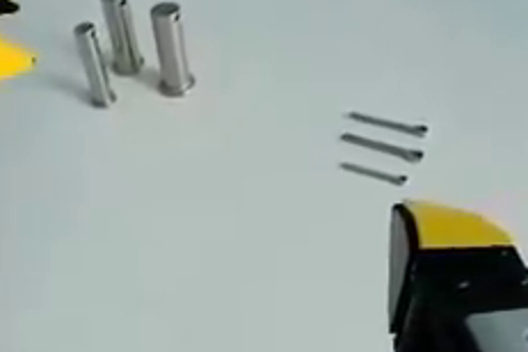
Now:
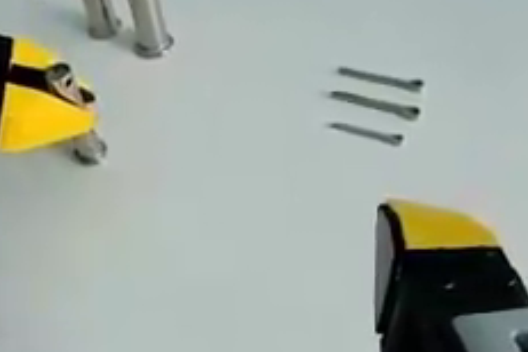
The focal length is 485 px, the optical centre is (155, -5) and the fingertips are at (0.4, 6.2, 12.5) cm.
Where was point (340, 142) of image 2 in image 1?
[348, 182]
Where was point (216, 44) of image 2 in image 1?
[234, 86]
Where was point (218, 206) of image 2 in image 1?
[233, 238]
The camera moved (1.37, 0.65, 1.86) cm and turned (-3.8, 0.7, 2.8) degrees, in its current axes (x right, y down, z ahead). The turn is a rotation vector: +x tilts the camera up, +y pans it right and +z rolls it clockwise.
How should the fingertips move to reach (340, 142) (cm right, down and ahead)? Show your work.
Match in image 1: (348, 182)
Lens distortion: too large to triangulate
Depth ~ 22.8 cm
Right of the camera ~ 9.5 cm
Down from the camera ~ 7.6 cm
Offset = (right, down, depth) - fingertips = (9.5, 7.6, 22.8) - (0.4, 6.2, 12.5) = (9.1, 1.4, 10.3) cm
Between the fingers? no
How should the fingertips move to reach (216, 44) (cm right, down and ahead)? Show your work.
Match in image 1: (234, 86)
Lens distortion: too large to triangulate
Depth ~ 31.9 cm
Right of the camera = (x - centre x) * depth / focal length = (216 - 155) * 31.9 / 485 = 4.0 cm
Down from the camera = (y - centre y) * depth / focal length = (44 - (-5)) * 31.9 / 485 = 3.2 cm
Offset = (right, down, depth) - fingertips = (4.0, 3.2, 31.9) - (0.4, 6.2, 12.5) = (3.6, -3.0, 19.4) cm
Between the fingers? no
